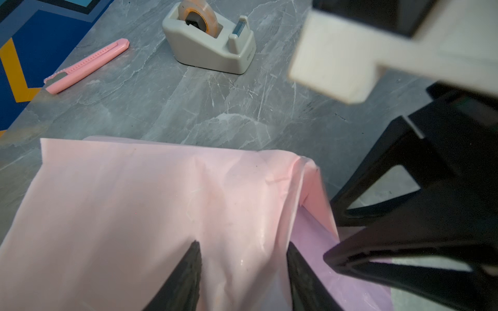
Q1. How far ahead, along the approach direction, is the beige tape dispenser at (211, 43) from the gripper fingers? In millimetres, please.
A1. 192 millimetres

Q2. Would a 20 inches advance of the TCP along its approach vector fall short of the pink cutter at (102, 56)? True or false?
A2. false

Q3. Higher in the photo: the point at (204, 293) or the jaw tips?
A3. the jaw tips

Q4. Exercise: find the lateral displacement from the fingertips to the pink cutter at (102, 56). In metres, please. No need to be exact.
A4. 0.22 metres left

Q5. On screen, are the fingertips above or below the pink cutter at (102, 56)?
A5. below

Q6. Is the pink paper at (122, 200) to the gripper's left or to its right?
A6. left

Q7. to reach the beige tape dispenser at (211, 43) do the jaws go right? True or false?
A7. false

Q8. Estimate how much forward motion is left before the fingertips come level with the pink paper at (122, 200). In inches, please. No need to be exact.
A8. 1 inch

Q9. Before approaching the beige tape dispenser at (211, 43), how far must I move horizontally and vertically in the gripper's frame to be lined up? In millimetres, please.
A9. 36 millimetres left and 104 millimetres up

